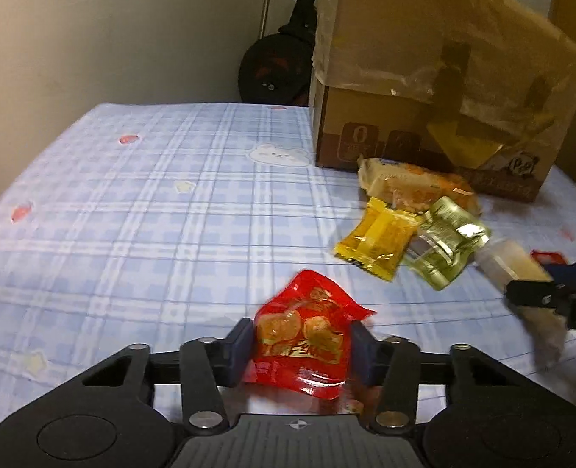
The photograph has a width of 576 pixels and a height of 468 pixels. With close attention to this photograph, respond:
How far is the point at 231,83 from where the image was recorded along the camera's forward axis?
1.38 meters

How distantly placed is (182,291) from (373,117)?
0.722 feet

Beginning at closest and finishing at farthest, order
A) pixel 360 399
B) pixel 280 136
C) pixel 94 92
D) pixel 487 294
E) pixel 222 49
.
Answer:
pixel 360 399 < pixel 487 294 < pixel 280 136 < pixel 94 92 < pixel 222 49

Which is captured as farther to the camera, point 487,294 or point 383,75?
point 383,75

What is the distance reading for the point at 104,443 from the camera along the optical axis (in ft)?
0.15

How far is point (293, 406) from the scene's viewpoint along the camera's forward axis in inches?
5.30

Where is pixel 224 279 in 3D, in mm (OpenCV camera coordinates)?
(-41, 29, 198)

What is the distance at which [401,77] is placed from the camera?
243 mm

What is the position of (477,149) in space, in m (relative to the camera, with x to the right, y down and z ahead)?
(0.168, -0.078, 0.241)

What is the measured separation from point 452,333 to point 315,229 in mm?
126

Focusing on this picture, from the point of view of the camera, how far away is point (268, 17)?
1320 millimetres

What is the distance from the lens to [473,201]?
10.31 inches

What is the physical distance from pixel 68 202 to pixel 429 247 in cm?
32.0

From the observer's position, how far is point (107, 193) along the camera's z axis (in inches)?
10.21

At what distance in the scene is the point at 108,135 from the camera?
0.36 meters

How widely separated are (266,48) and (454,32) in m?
1.16

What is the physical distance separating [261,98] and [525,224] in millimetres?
1245

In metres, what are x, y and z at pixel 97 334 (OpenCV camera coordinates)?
(-0.114, 0.058, 0.157)

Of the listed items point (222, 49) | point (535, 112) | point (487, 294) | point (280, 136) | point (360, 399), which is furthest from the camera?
point (222, 49)

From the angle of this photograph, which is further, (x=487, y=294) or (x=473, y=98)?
(x=473, y=98)

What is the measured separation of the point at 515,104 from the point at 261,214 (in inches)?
10.83

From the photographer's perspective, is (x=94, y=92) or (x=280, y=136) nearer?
(x=280, y=136)

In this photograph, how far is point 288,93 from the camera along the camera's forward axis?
1227mm
